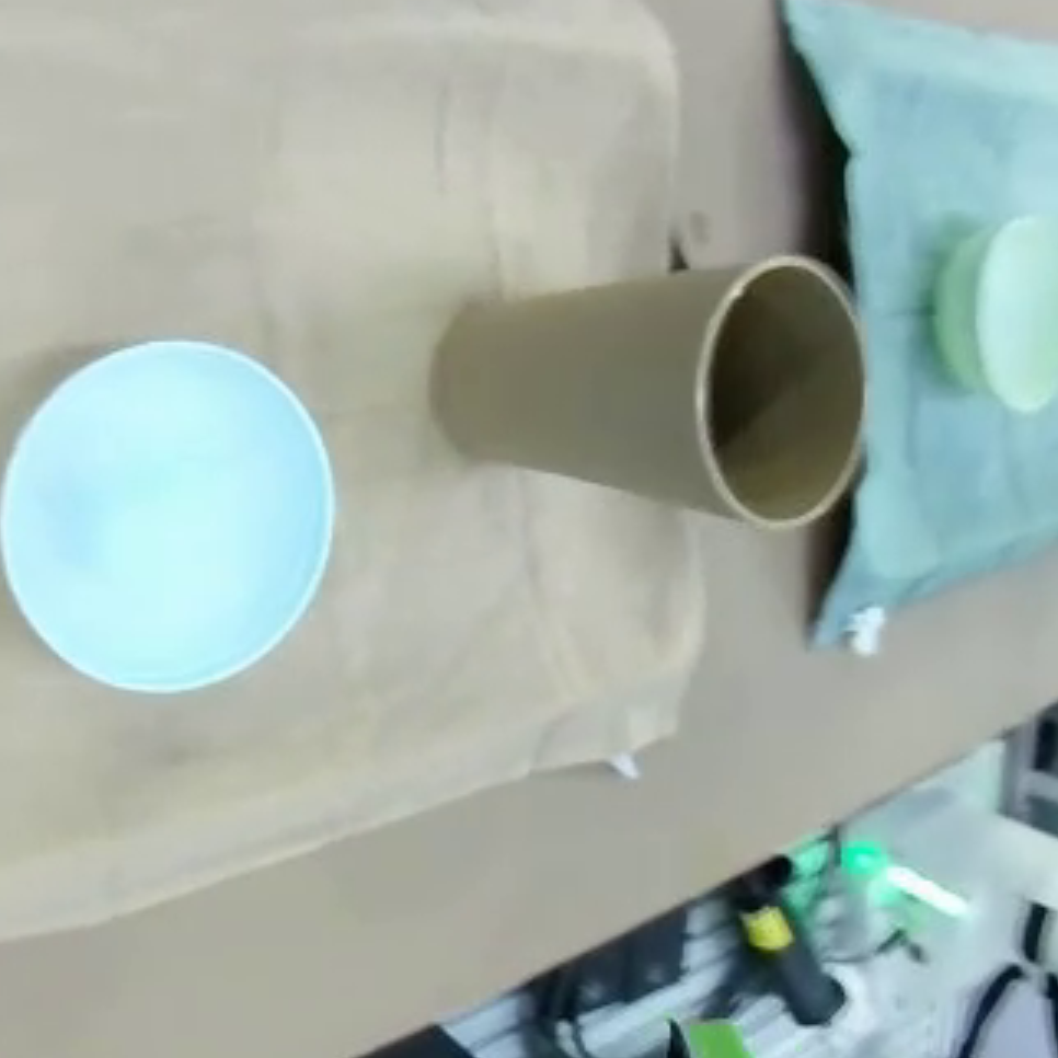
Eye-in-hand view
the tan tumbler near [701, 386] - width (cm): 7.1
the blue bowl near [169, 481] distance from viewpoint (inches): 15.1
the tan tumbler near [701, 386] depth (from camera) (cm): 34.1
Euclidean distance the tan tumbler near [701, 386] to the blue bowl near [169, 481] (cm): 17.4
